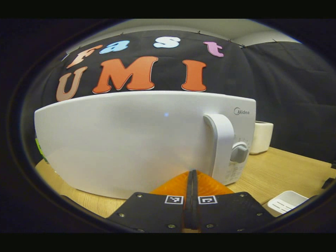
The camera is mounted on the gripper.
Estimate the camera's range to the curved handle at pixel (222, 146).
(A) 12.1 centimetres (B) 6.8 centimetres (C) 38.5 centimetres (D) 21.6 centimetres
A
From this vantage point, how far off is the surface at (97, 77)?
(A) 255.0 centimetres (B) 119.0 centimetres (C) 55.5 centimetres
C
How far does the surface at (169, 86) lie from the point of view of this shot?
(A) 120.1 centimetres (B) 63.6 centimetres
B
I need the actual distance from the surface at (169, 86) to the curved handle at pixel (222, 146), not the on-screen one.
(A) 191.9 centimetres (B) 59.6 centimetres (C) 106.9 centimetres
B
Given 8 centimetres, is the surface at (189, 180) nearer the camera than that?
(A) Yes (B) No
B
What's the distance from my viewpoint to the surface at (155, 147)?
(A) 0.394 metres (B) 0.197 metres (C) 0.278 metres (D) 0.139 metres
D
